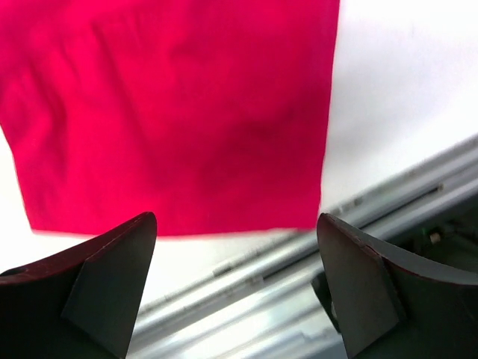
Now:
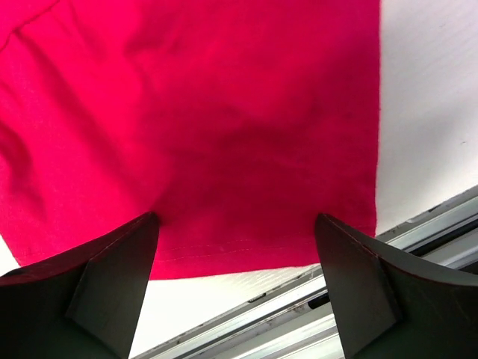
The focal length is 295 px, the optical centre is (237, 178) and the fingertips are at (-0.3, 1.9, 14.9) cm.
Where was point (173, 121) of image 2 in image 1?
[192, 110]
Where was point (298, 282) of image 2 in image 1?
[258, 260]
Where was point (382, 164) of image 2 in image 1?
[327, 160]
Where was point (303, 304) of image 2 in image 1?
[259, 280]
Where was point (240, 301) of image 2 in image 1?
[209, 268]
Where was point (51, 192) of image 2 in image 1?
[77, 154]
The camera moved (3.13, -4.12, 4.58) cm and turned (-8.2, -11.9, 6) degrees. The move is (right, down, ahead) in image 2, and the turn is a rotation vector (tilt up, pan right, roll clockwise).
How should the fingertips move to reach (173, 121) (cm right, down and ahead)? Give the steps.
Same point in image 1: (192, 110)
Lens distortion: small
Corrected for the turn = (192, 110) rotated by (8.2, 11.9, -6) degrees = (244, 67)
Disparity in x = 244 - 173 = 71 px
Pixels from centre = 244 - 237 = 7 px
Depth = (focal length * move right - pixels from centre * move ahead) / disparity = (295 * 3.13 - 7 * 4.58) / 71 = (923.35 - 32.06) / 71 = 891.29 / 71 = 12.6 cm
Right of the camera = (x - centre x) * depth / focal length = (173 - 237) * 12.6 / 295 = -2.7 cm
Down from the camera = (y - centre y) * depth / focal length = (121 - 178) * 12.6 / 295 = -2.4 cm
From the fingertips = (right, down, depth) - fingertips = (-2.7, -2.4, 12.6) - (-0.3, 1.9, 14.9) = (-2.4, -4.3, -2.3) cm
Would the fingertips close on that exact spot? no
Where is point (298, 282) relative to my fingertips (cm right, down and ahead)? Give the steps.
Same point in image 1: (258, 260)
Lens distortion: small
Corrected for the turn = (258, 260) rotated by (8.2, 11.9, -6) degrees = (326, 212)
Disparity in y = 212 - 282 = -70 px
Pixels from centre = 212 - 178 = 34 px
Depth = (focal length * move down - pixels from centre * move ahead) / disparity = (295 * (-4.12) - 34 * 4.58) / (-70) = (-1215.4 - 155.72) / (-70) = -1371.12 / (-70) = 19.6 cm
Right of the camera = (x - centre x) * depth / focal length = (298 - 237) * 19.6 / 295 = 4.1 cm
Down from the camera = (y - centre y) * depth / focal length = (282 - 178) * 19.6 / 295 = 6.9 cm
From the fingertips = (right, down, depth) - fingertips = (4.1, 6.9, 19.6) - (-0.3, 1.9, 14.9) = (4.4, 5.0, 4.7) cm
Would the fingertips close on that exact spot? no
